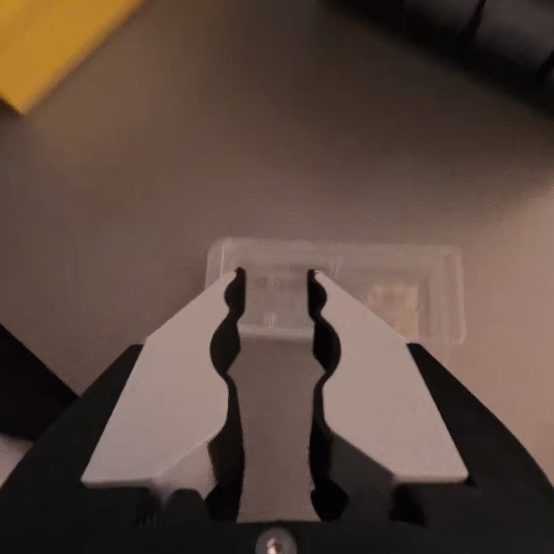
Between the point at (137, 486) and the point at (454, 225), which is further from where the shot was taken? The point at (454, 225) is further away.
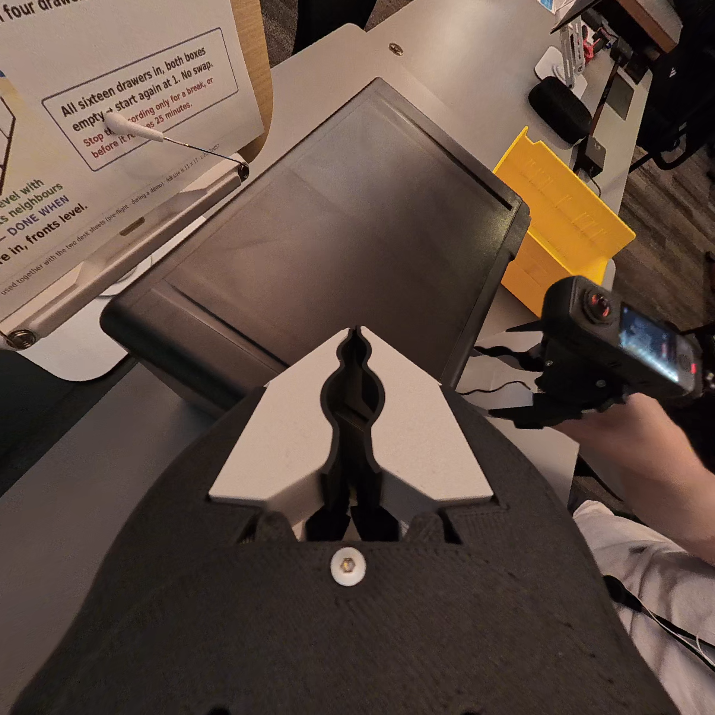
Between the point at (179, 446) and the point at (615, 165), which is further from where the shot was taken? The point at (615, 165) is further away.
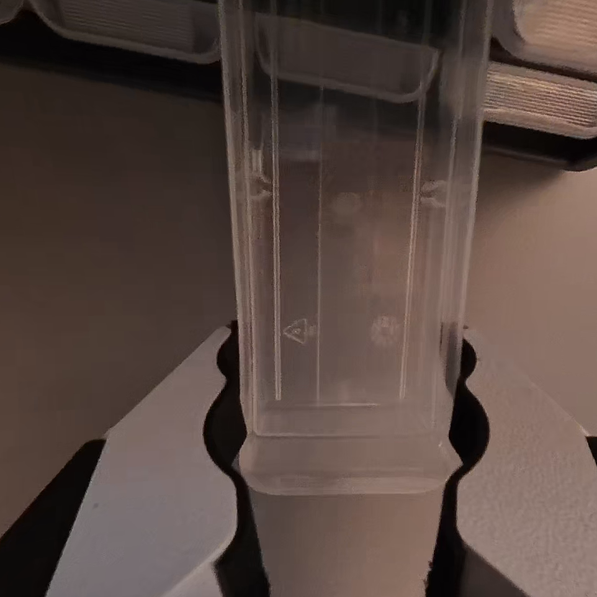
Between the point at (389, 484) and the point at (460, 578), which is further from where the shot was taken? The point at (389, 484) is further away.
